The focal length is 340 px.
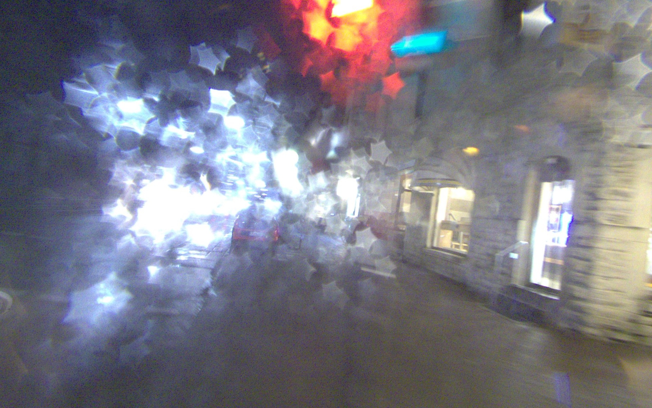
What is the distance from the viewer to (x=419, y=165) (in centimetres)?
183

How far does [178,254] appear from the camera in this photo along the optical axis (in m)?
8.86

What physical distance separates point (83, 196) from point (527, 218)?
37055 millimetres

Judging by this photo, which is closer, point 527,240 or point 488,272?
point 527,240

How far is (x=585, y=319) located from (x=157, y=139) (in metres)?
50.3

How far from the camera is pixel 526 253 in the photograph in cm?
655

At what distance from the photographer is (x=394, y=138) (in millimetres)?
1882

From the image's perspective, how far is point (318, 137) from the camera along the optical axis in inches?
478

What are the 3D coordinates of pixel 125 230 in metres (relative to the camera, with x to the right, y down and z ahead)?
(-6.98, 0.58, 11.60)

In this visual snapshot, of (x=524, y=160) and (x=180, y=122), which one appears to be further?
(x=180, y=122)

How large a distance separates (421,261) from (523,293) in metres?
4.40

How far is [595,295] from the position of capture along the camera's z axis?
4.99 m

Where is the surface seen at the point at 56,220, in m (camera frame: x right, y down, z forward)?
(-9.45, 0.23, 11.70)

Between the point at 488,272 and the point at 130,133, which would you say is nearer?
the point at 488,272

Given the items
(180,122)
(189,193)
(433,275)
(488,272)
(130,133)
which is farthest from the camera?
(189,193)

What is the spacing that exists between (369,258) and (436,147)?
4102mm

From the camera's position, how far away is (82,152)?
151 ft

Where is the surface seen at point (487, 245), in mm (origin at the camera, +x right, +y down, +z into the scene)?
(3638, 718, 7625)

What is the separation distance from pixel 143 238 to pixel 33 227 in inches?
106

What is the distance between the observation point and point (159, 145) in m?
46.3

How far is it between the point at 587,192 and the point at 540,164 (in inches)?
51.1

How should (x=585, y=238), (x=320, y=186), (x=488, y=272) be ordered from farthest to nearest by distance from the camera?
(x=320, y=186)
(x=488, y=272)
(x=585, y=238)

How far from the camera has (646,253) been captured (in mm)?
4813
